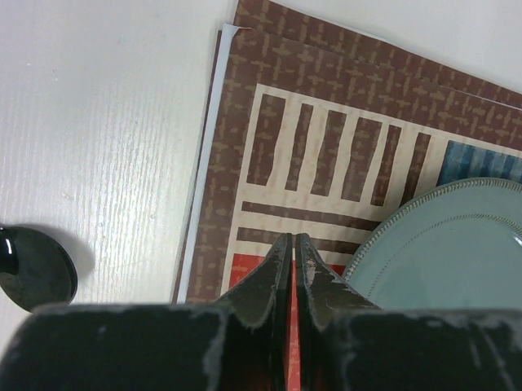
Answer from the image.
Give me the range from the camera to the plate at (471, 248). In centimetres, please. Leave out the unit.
26.5
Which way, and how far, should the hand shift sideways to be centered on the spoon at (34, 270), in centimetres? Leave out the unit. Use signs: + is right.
-14.2
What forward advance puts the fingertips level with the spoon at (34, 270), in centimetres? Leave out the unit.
1.0
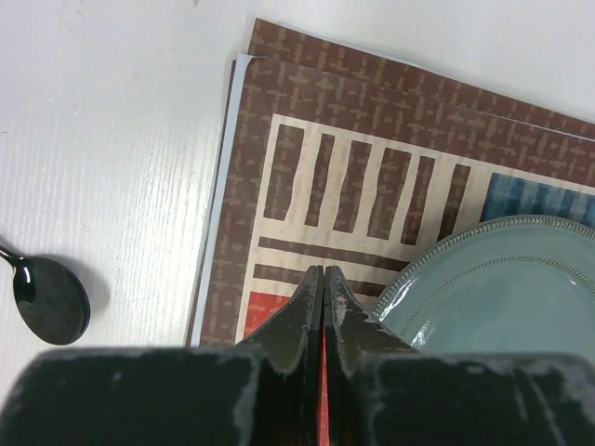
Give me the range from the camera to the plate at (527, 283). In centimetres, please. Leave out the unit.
26.2
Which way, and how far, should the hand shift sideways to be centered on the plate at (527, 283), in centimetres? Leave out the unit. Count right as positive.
+13.2
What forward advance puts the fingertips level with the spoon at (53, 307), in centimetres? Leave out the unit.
2.5
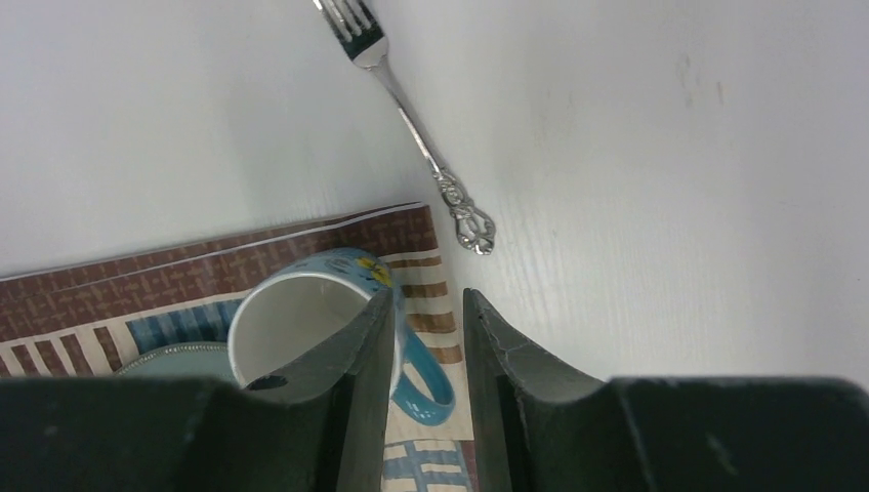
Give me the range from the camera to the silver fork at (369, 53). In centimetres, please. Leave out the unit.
27.3
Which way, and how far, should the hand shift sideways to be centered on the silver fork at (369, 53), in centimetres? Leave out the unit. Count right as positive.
-3.7
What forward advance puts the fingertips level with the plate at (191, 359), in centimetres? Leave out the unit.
4.9
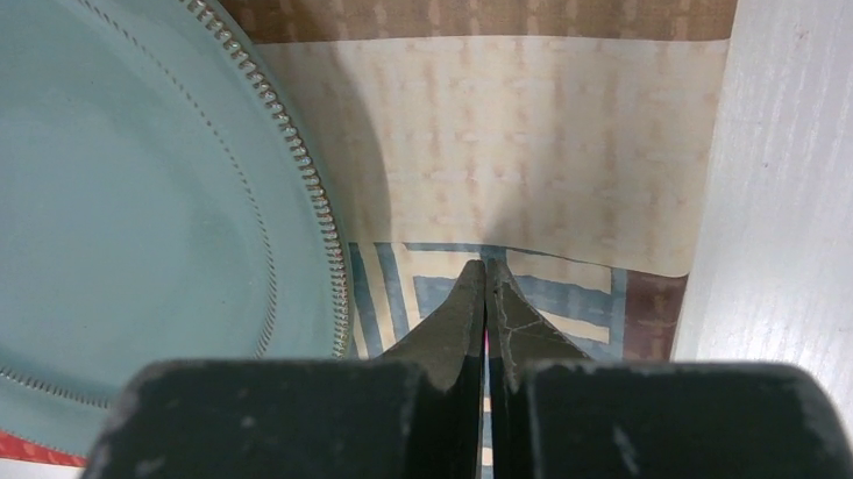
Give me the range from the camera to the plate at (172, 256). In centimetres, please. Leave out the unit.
16.2
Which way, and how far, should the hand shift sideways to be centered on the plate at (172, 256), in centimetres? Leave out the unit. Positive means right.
-10.1
